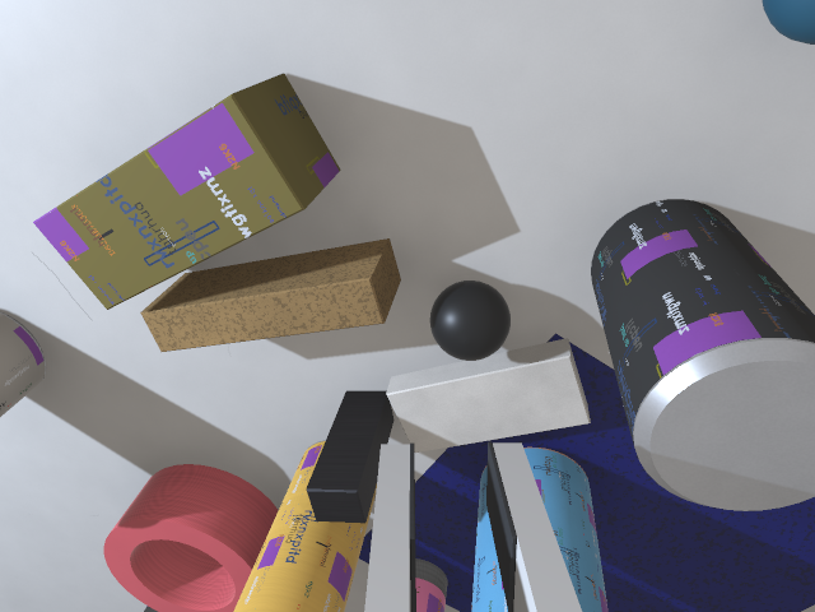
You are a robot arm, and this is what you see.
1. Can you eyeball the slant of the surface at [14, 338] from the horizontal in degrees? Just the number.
90
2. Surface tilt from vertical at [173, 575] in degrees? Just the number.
0
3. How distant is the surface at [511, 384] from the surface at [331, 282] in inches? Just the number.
4
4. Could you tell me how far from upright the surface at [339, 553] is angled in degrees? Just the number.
0
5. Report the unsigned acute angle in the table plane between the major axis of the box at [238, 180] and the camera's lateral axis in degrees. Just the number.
29
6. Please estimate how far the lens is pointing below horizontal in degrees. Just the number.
59
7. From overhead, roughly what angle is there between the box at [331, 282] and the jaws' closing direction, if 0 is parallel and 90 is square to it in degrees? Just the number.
13
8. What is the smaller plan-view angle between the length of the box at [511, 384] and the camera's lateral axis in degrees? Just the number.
21
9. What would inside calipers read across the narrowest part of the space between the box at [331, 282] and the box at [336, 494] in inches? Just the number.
3
